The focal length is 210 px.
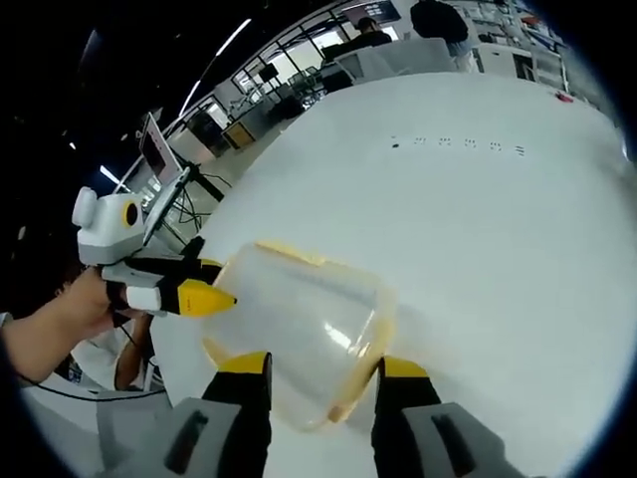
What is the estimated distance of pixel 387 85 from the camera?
52.9cm

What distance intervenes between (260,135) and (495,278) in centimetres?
503.3

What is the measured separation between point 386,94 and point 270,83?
485.8cm

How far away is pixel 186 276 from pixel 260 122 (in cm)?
497.5

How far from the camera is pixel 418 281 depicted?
176mm

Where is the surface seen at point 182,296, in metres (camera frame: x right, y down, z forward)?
(-0.105, 0.032, 0.134)

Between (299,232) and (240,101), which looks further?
(240,101)

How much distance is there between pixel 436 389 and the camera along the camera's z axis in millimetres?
118

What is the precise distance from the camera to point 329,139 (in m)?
0.432

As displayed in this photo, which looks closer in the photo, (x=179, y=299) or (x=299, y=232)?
(x=179, y=299)

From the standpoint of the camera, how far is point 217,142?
4.475 m

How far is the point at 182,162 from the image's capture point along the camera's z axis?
58.3 centimetres

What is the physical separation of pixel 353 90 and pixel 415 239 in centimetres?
79.8

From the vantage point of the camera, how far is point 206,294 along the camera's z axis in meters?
0.143

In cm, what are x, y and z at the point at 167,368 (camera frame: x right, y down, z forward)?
(-31.2, 23.4, 29.9)

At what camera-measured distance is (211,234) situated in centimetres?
47.7

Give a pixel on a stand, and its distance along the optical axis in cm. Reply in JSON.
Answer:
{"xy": [206, 183], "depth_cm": 71.6}

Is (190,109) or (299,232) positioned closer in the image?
(299,232)
